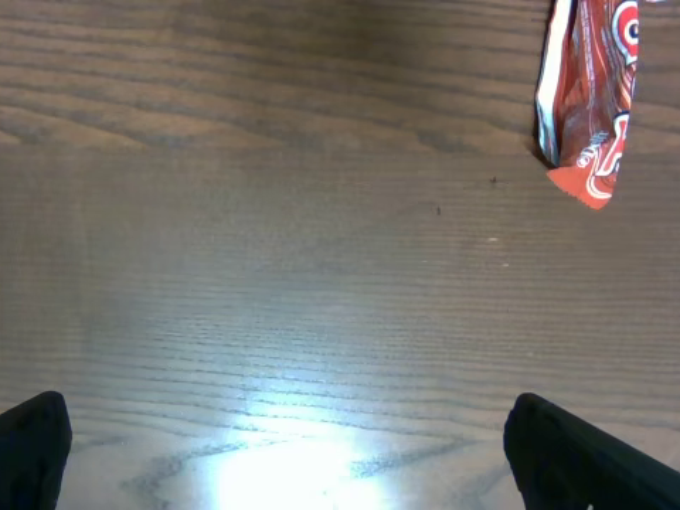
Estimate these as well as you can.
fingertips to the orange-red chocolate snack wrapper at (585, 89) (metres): 0.285
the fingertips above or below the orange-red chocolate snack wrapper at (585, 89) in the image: below
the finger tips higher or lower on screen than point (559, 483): higher
